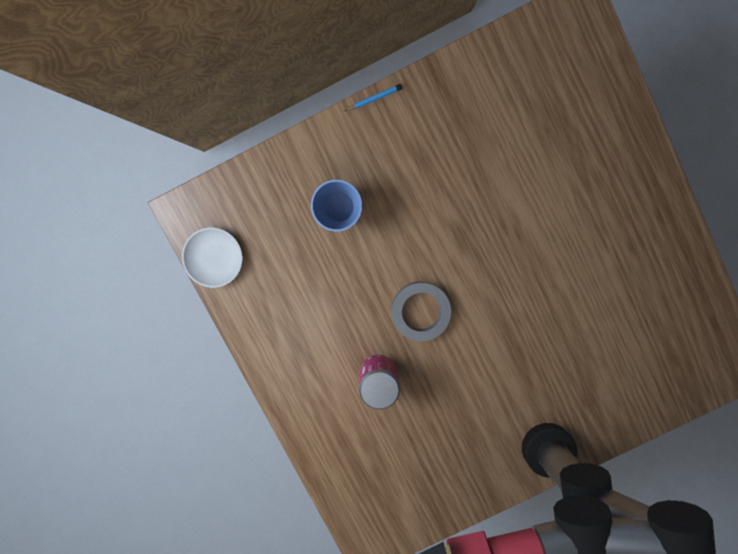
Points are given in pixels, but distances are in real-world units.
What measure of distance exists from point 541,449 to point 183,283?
124.6 centimetres

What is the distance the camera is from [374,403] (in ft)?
3.071

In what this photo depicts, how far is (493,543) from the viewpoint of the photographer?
0.747 meters

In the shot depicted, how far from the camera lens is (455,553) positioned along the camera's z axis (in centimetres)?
73.4

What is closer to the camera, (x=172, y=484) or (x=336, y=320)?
(x=336, y=320)

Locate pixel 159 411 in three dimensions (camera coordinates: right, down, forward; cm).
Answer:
(-72.2, 46.2, 179.8)

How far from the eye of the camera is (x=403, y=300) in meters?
1.002

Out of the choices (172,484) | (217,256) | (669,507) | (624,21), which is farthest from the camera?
(172,484)

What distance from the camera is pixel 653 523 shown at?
0.717 meters

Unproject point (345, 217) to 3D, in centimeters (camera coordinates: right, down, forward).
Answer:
(-4.5, -11.4, 100.3)

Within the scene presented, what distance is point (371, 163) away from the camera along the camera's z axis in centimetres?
99.6

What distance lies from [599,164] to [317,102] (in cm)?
97.8

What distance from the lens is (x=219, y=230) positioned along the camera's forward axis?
0.986 metres

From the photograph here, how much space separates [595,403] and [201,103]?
1.116 meters

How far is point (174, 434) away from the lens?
1808mm

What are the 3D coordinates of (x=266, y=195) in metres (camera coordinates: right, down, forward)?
(-0.197, -0.156, 1.001)

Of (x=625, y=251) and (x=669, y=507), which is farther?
(x=625, y=251)

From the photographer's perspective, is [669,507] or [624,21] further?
[624,21]

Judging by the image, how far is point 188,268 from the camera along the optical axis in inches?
39.31

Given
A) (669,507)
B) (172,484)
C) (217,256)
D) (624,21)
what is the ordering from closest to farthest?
1. (669,507)
2. (217,256)
3. (624,21)
4. (172,484)

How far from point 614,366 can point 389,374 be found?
0.469 meters

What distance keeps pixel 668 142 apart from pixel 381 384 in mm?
711

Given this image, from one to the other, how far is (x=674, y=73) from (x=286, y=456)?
181.2 centimetres
